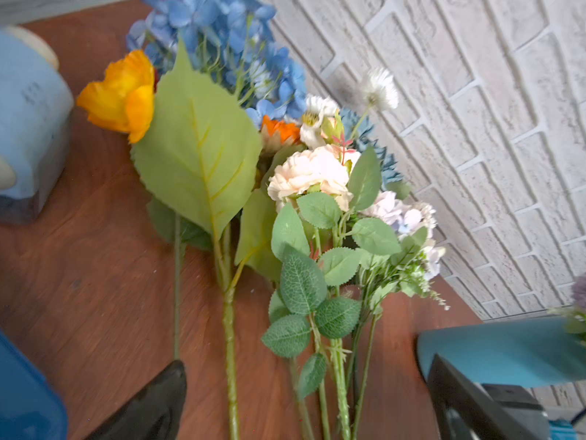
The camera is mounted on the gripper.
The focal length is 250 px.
- In a left-right flipped copy of this picture, which side would the white flower at pixel [377, 87] be on relative to the green leaf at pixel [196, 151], left or right? Answer in JSON.
- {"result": "left"}
- Would it be wrong to say the green leaf is in the left half of the picture? Answer in JSON.
- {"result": "no"}
- If I tell someone to run a cable straight from the camera to one object, which needs more cable, the white flower at pixel [377, 87] or the green leaf? Answer in JSON.
- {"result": "the white flower"}
- If the wrist camera were remounted upside down, on which side of the gripper would the white flower at pixel [377, 87] show up in its photos, right or left? Answer in JSON.
- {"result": "left"}
